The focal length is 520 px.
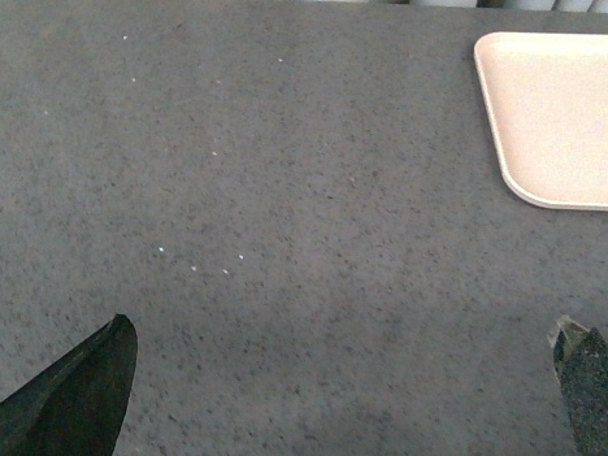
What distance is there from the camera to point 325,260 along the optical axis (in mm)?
352

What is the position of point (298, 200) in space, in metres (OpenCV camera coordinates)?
(-0.004, -0.020, 0.384)

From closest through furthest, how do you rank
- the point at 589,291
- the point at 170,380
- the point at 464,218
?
1. the point at 170,380
2. the point at 589,291
3. the point at 464,218

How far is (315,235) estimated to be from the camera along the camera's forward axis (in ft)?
1.198

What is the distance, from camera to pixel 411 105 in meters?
0.451

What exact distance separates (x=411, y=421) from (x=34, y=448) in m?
0.255

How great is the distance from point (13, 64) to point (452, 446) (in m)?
0.498

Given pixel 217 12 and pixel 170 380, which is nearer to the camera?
pixel 170 380

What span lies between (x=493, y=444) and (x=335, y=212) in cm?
17.9

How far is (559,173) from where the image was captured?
40.4 cm

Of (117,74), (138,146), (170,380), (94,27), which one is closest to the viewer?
(170,380)

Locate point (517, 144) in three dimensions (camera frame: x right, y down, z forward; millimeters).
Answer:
(173, -67, 423)

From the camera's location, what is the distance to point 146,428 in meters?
0.286

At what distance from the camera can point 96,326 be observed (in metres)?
0.322

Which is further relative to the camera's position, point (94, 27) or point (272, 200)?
point (94, 27)

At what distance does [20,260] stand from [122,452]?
15.7cm

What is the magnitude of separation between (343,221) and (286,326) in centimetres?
9.2

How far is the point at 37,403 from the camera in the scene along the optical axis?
0.072 m

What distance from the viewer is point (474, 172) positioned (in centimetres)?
40.3

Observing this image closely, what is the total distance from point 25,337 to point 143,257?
0.087 m

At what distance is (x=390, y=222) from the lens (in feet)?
1.222

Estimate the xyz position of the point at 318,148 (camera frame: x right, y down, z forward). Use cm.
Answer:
(1.2, -6.4, 41.8)

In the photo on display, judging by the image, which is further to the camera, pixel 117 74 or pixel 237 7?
pixel 237 7
